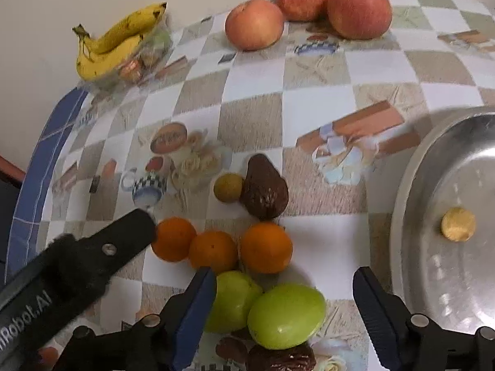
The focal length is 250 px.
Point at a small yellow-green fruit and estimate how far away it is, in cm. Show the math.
Position in the image: (228, 187)
Opposite edges: (225, 203), (230, 173)
Size in the image = sqrt((230 - 225)**2 + (203 - 173)**2) = 30 px
True size ~ 2.4 cm
Distance from the camera = focal length * true size / size in the image = 250 * 2.4 / 30 = 20.0 cm
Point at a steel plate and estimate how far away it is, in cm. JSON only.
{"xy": [425, 185], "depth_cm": 15.5}
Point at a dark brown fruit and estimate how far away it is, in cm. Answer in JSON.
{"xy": [279, 365], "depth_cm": 13.1}
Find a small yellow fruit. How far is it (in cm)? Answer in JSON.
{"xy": [458, 225], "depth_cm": 13.9}
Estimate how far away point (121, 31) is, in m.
0.265
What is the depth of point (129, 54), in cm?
27.7
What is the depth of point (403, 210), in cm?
14.0
